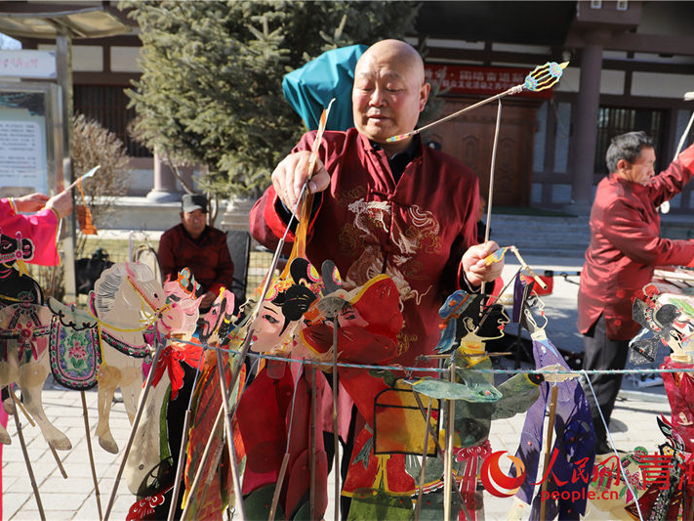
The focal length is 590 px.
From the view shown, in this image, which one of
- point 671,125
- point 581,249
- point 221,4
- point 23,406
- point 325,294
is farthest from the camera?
point 671,125

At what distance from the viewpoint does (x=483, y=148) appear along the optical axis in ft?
39.5

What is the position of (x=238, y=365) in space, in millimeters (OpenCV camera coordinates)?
(-187, 180, 1020)

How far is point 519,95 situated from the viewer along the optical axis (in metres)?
11.1

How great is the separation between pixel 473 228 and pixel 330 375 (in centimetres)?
62

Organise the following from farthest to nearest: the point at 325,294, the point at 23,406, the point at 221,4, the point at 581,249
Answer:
the point at 581,249, the point at 221,4, the point at 23,406, the point at 325,294

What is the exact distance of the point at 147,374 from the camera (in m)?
1.20

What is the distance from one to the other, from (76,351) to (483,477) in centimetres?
86

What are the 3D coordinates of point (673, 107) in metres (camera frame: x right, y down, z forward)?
(6.56, -3.08, 11.86)

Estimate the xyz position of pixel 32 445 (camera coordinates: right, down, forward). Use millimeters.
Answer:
(-1522, 894, 2872)

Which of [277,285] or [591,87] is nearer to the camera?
[277,285]

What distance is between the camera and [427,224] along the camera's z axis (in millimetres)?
1513

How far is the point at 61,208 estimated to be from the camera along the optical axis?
2.12m

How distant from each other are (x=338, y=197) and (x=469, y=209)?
0.36 metres

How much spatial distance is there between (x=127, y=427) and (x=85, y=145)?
171 inches

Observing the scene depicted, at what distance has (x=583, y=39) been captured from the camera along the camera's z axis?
10.2 m

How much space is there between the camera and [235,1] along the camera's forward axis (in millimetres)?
5107

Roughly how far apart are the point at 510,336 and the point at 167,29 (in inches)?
169

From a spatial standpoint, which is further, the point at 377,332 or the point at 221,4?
the point at 221,4

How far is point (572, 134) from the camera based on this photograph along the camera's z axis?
11.8 m

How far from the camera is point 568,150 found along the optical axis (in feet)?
39.3

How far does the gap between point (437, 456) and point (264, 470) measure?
1.12 ft

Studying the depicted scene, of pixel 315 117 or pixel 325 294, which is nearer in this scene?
pixel 325 294
